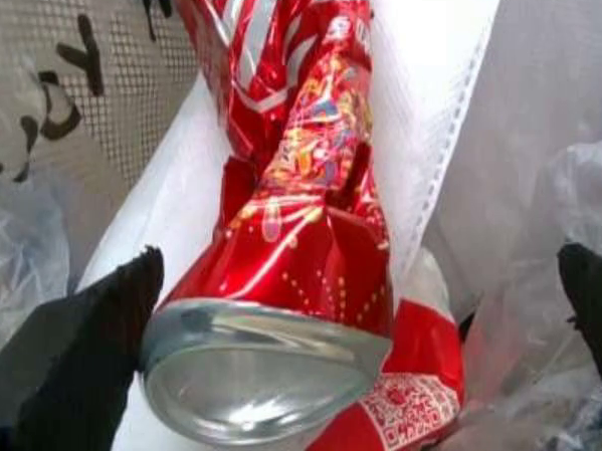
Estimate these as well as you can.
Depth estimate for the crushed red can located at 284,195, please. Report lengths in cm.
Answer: 11.5 centimeters.
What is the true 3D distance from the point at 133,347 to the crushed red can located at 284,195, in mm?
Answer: 43 millimeters.
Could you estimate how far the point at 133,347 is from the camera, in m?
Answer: 0.110 meters.
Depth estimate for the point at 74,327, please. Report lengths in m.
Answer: 0.089 meters.
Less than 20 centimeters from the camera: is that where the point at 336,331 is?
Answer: Yes.
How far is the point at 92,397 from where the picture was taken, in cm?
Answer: 9.2 centimeters.
